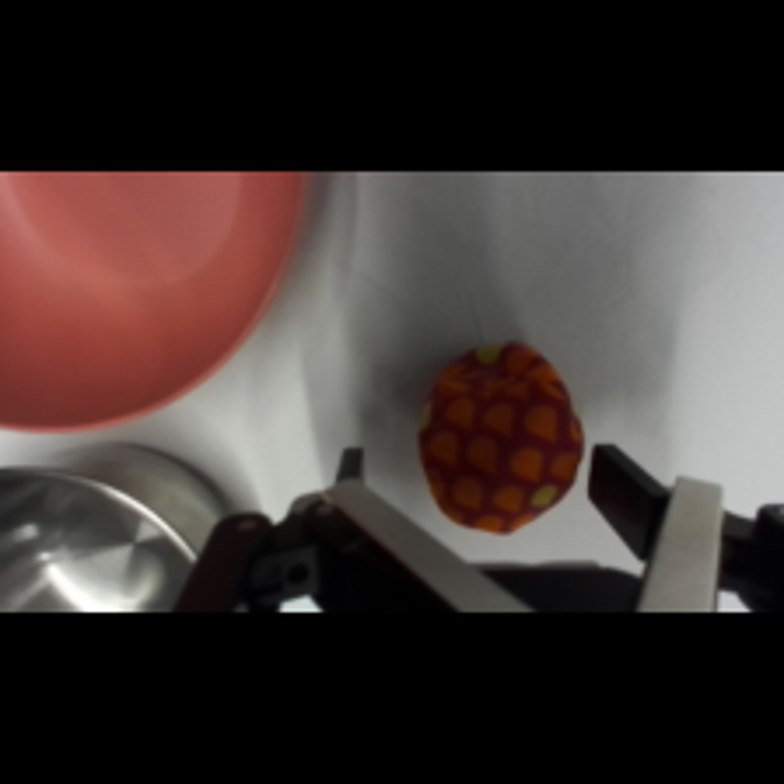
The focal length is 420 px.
From the camera's view, does the shiny metal bowl at (89,533) sit to the right or to the left of the red ball?
Answer: left
For the red ball to reach the shiny metal bowl at (89,533), which depth direction relative to the camera is needed: farther or closer?
Answer: farther
Quick one: in the image, is the pink bowl at (124,288) right of the red ball or left of it?
Answer: left
To reach the pink bowl at (124,288) in this image, which way should the red ball go vertically?
Answer: up
